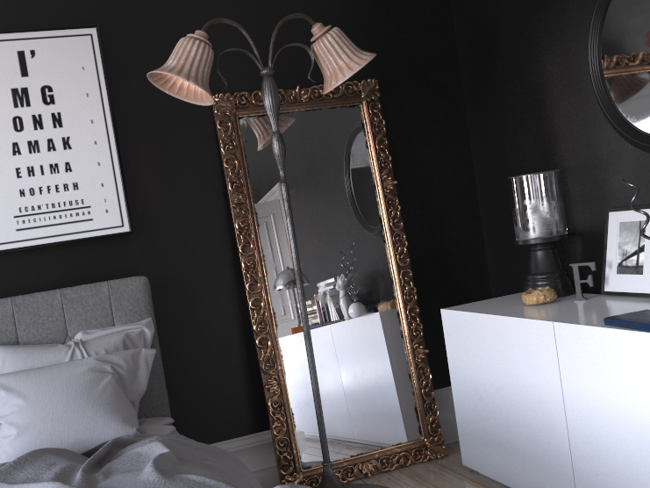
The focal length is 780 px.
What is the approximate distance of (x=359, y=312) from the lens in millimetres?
4358

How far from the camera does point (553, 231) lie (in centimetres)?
388

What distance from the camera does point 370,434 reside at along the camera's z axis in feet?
14.1

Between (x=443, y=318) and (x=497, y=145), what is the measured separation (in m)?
1.12

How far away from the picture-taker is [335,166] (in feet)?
14.4

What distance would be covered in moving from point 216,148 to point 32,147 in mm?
947

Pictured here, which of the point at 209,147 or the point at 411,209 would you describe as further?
the point at 411,209

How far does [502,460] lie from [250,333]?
147cm

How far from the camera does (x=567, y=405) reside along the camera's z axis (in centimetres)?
322

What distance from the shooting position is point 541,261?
3.94 metres

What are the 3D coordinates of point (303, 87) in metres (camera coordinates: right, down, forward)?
(-0.12, -0.88, 4.41)

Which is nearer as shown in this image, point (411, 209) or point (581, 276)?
point (581, 276)

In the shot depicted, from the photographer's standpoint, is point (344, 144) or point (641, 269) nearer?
point (641, 269)

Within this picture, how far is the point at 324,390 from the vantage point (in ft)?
13.9

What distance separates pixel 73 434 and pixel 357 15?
2.80 m

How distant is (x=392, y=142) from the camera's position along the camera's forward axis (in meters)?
4.61

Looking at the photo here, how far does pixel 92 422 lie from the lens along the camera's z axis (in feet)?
10.5

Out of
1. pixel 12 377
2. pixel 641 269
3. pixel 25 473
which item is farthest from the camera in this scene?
pixel 641 269

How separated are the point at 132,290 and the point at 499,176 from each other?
2.18 meters

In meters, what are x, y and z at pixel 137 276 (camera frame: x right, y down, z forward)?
(-0.96, 0.17, 3.92)

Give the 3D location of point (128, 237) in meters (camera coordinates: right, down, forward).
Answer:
(-1.03, -0.03, 4.04)

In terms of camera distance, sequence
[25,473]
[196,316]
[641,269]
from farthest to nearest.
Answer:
1. [196,316]
2. [641,269]
3. [25,473]

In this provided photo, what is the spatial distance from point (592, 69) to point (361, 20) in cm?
144
